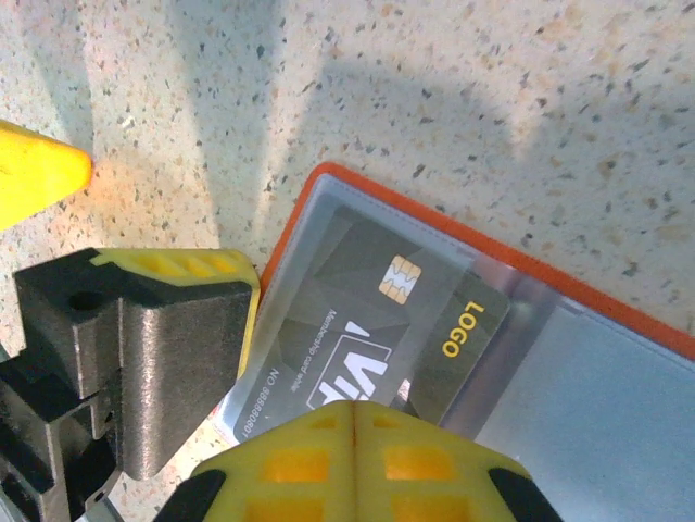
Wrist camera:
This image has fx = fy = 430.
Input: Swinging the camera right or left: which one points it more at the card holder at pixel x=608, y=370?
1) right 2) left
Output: 1)
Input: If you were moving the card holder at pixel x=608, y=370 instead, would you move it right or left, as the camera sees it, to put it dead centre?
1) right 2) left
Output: 2)
